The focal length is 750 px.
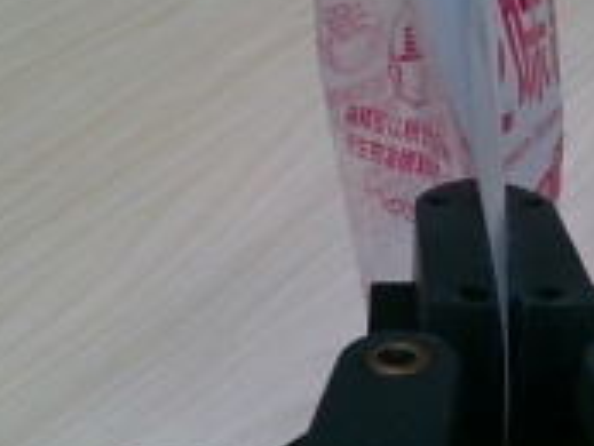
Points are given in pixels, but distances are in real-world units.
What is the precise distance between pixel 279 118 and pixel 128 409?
150 millimetres

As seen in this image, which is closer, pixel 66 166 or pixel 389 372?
pixel 389 372

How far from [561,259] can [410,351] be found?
0.083 ft

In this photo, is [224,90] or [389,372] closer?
[389,372]

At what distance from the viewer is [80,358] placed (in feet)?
1.035

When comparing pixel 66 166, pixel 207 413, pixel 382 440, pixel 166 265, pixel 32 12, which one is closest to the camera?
pixel 382 440

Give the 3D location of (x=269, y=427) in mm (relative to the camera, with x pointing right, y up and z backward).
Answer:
(-9, -76, -279)

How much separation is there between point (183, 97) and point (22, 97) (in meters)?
0.087

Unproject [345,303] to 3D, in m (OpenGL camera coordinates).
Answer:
(0.020, -0.032, -0.300)

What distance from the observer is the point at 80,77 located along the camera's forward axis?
0.413m

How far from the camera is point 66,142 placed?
387mm

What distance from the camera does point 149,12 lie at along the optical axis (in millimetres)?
432

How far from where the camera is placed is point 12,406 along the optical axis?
31.0 centimetres

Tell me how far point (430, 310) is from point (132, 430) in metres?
0.234

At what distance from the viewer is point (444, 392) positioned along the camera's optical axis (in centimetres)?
6.8

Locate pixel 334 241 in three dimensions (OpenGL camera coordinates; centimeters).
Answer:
(1.7, -0.8, -31.8)

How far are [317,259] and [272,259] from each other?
0.019 metres

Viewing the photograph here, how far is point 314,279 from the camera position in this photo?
310mm

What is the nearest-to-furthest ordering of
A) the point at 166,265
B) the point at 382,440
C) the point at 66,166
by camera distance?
the point at 382,440
the point at 166,265
the point at 66,166

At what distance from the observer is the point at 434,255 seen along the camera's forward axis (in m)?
0.091

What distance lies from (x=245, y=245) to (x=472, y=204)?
0.751ft

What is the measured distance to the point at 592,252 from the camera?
0.286 metres

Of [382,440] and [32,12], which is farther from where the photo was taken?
[32,12]
